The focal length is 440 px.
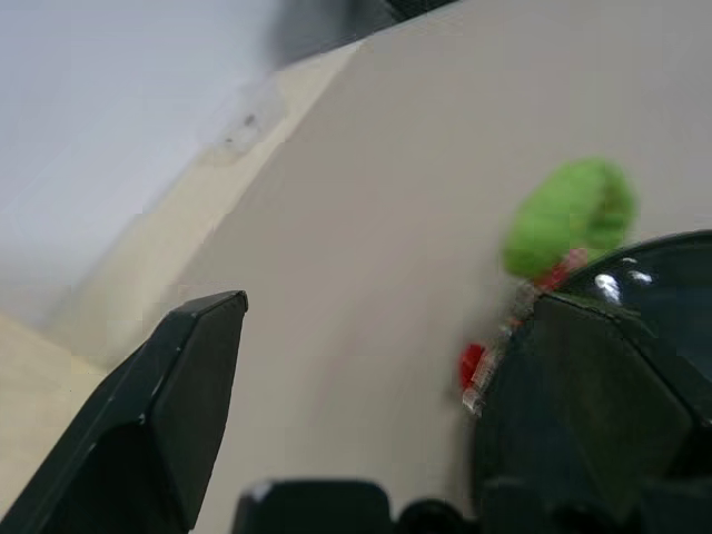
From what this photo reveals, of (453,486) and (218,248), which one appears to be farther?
(218,248)

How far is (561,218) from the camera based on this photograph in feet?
0.640

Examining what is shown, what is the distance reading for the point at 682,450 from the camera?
0.061 m

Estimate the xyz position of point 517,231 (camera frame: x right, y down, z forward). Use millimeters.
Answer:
(76, -18, 207)

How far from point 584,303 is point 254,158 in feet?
1.789

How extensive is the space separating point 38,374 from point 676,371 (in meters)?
0.403

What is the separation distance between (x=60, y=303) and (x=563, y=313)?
2.052 feet

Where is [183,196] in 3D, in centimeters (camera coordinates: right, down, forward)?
(-24.9, -10.5, 61.9)

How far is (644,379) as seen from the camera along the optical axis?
0.068 metres

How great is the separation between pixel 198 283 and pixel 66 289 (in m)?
0.256

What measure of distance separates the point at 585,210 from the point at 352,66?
53.4cm

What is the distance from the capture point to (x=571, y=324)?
0.296 ft

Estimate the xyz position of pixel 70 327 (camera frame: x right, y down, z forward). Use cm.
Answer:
(-33.7, 6.8, 50.6)

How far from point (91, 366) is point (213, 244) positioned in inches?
6.51

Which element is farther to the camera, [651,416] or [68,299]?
[68,299]

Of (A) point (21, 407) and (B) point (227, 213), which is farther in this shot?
(B) point (227, 213)

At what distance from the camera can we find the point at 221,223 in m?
0.495

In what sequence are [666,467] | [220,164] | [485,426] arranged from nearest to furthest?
1. [666,467]
2. [485,426]
3. [220,164]

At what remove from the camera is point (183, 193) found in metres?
0.629

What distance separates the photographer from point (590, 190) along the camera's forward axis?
0.640 feet

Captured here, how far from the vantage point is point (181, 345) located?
0.069 meters

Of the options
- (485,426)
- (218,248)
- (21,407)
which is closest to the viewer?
(485,426)

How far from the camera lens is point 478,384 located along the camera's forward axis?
0.194 m
